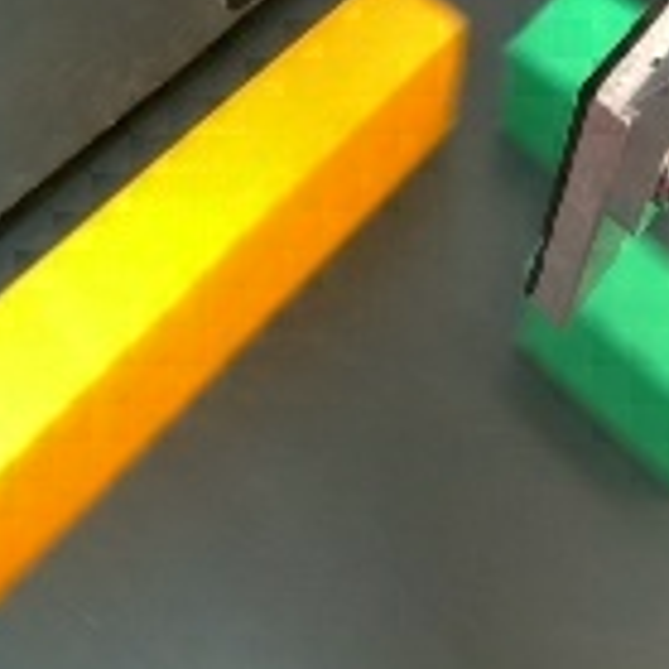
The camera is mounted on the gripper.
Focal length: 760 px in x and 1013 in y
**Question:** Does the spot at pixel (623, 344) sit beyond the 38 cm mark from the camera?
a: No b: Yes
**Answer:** a

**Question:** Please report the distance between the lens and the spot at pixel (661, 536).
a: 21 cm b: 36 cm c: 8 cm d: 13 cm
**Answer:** a

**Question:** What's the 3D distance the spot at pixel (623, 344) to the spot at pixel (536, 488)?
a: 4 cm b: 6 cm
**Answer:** a

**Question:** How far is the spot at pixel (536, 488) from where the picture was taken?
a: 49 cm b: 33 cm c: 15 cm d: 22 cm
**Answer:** d

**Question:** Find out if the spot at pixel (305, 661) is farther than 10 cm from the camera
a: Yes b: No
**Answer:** a

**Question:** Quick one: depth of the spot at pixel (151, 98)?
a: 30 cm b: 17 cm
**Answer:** a

